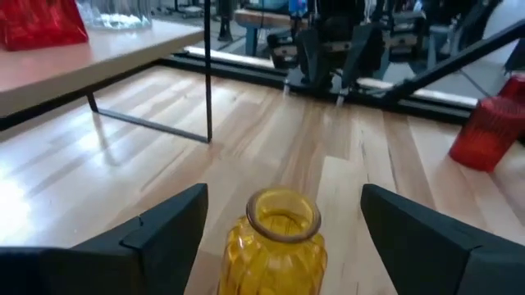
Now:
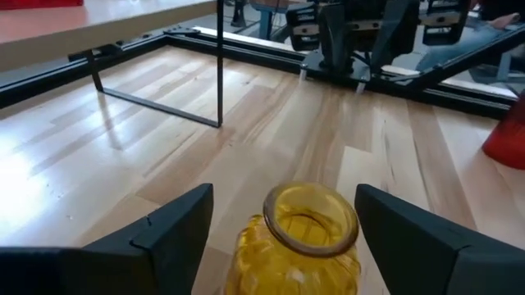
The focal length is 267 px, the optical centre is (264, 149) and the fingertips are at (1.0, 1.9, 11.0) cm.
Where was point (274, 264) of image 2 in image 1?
[256, 252]
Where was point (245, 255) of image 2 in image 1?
[233, 248]
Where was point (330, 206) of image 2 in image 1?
[299, 206]
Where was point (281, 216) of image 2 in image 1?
[261, 215]
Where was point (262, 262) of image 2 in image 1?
[247, 252]
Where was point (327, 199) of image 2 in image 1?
[297, 201]
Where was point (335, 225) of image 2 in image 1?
[304, 220]
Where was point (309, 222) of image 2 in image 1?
[285, 220]
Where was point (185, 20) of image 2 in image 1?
[178, 48]
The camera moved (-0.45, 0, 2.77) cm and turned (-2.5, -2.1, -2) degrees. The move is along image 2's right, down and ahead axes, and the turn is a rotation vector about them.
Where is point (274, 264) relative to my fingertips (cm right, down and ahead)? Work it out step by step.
Same point in image 1: (256, 252)
Lens distortion: small
With the camera's turn undone = (256, 252) rotated by (2.5, 2.1, 2) degrees = (263, 239)
Shift in y = 239 − 264 = -25 px
Pixels from centre = 239 − 149 = 90 px
Depth = (focal length × move down − pixels from centre × move ahead) / shift = (267 × 0 − 90 × 2.77) / (-25) = (0 − 249.3) / (-25) = -249.3 / (-25) = 10.0 cm
Right of the camera = (x − centre x) × depth / focal length = (274 − 264) × 10.0 / 267 = 0.4 cm
Down from the camera = (y − centre y) × depth / focal length = (264 − 149) × 10.0 / 267 = 4.3 cm
Offset = (right, down, depth) − fingertips = (0.4, 4.3, 10.0) − (1.0, 1.9, 11.0) = (-0.6, 2.4, -1.0) cm
Between the fingers? no
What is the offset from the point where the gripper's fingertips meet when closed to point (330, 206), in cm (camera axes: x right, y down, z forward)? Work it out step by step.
Same point in image 1: (299, 206)
Lens distortion: small
With the camera's turn undone = (299, 206) rotated by (2.5, 2.1, 2) degrees = (307, 196)
Shift in x = 307 − 330 = -23 px
Pixels from centre = 307 − 264 = 43 px
Depth = (focal length × move right − pixels from centre × move ahead) / shift = (267 × (-0.45) − 43 × 2.77) / (-23) = (-120.15 − 119.11) / (-23) = -239.26 / (-23) = 10.4 cm
Right of the camera = (x − centre x) × depth / focal length = (330 − 264) × 10.4 / 267 = 2.6 cm
Down from the camera = (y − centre y) × depth / focal length = (206 − 149) × 10.4 / 267 = 2.2 cm
Offset = (right, down, depth) − fingertips = (2.6, 2.2, 10.4) − (1.0, 1.9, 11.0) = (1.6, 0.3, -0.6) cm
Between the fingers? yes
